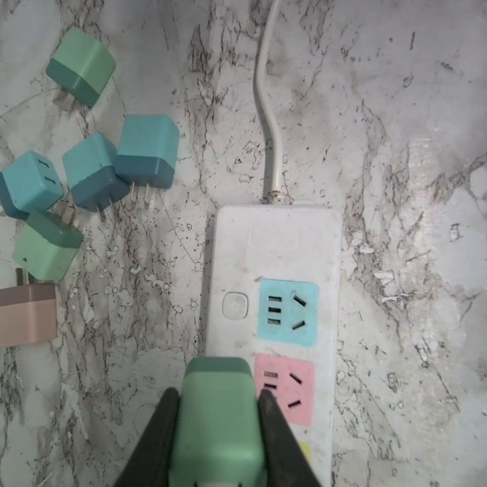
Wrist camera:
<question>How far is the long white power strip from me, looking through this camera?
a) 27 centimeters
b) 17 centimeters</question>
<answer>b</answer>
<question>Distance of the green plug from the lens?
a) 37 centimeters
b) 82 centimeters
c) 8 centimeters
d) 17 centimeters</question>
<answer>c</answer>
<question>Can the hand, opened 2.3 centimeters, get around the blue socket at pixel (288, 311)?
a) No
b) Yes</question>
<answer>a</answer>
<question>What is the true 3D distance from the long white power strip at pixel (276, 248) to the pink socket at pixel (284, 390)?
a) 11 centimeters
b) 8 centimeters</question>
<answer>b</answer>
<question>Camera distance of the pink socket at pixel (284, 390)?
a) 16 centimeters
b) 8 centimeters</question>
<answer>a</answer>
